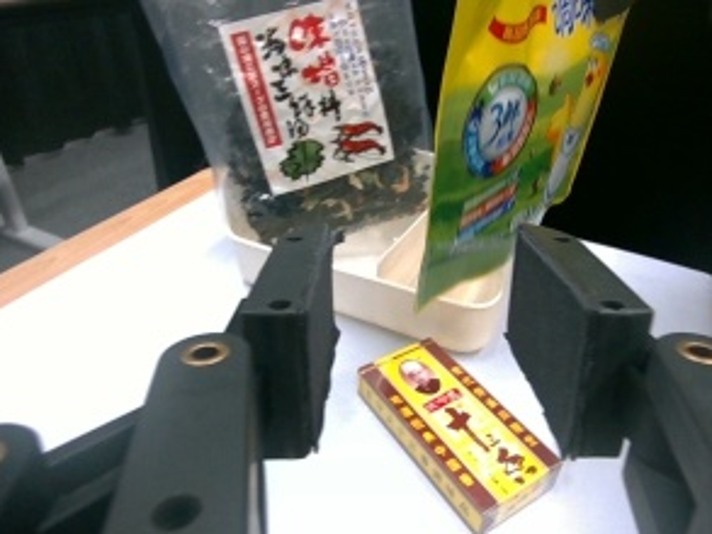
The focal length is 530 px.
Tell me the width of the box seen at (458, 433) in the real world.
a: 10.7 cm
b: 6.4 cm
Answer: b
What's the real length of the box seen at (458, 433), longest dimension?
a: 12.2 cm
b: 6.8 cm
c: 22.0 cm
Answer: a
Along the viewing direction, how far away is the box seen at (458, 433)?
a: 55.6 cm
b: 29.9 cm
c: 16.1 cm
Answer: b
